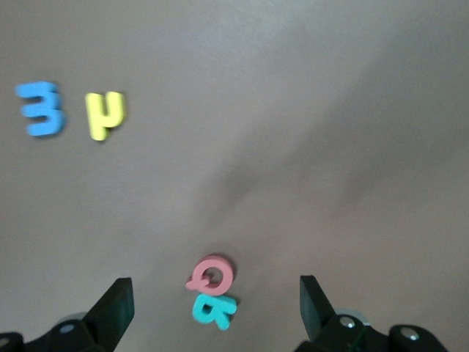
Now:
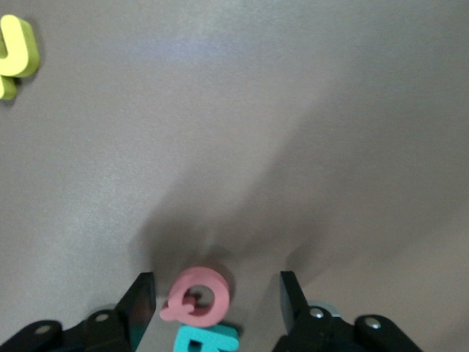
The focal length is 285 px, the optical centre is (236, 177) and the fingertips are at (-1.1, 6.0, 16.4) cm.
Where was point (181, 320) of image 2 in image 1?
[199, 290]
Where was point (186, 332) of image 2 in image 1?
[202, 298]
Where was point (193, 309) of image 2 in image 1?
[208, 283]
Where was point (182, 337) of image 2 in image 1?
[199, 302]
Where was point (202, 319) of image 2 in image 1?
[213, 290]
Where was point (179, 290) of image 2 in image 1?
[199, 270]
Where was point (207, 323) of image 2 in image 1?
[216, 293]
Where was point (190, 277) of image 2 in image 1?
[208, 262]
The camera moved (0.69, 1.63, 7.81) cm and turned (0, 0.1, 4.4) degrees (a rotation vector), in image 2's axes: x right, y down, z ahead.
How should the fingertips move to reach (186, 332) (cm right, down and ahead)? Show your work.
In image 1: (202, 298)
Lens distortion: small
With the camera's turn undone = (202, 298) rotated by (0, -0.1, -4.4) degrees = (211, 300)
Disparity in y = 300 - 332 = -32 px
Pixels from centre = 300 - 177 = 123 px
Depth = (focal length * move down - pixels from centre * move ahead) / disparity = (285 * 1.63 - 123 * 7.81) / (-32) = (464.55 - 960.63) / (-32) = -496.08 / (-32) = 15.5 cm
Right of the camera = (x - centre x) * depth / focal length = (186 - 236) * 15.5 / 285 = -2.7 cm
Down from the camera = (y - centre y) * depth / focal length = (332 - 177) * 15.5 / 285 = 8.4 cm
From the fingertips = (right, down, depth) - fingertips = (-2.7, 8.4, 15.5) - (-1.1, 6.0, 16.4) = (-1.6, 2.4, -0.9) cm
Between the fingers? no
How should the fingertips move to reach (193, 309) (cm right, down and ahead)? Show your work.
In image 1: (208, 283)
Lens distortion: small
With the camera's turn undone = (208, 283) rotated by (0, -0.1, -4.4) degrees = (216, 285)
Disparity in y = 285 - 309 = -24 px
Pixels from centre = 285 - 177 = 108 px
Depth = (focal length * move down - pixels from centre * move ahead) / disparity = (285 * 1.63 - 108 * 7.81) / (-24) = (464.55 - 843.48) / (-24) = -378.93 / (-24) = 15.8 cm
Right of the camera = (x - centre x) * depth / focal length = (193 - 236) * 15.8 / 285 = -2.4 cm
Down from the camera = (y - centre y) * depth / focal length = (309 - 177) * 15.8 / 285 = 7.3 cm
From the fingertips = (right, down, depth) - fingertips = (-2.4, 7.3, 15.8) - (-1.1, 6.0, 16.4) = (-1.3, 1.3, -0.6) cm
Between the fingers? maybe
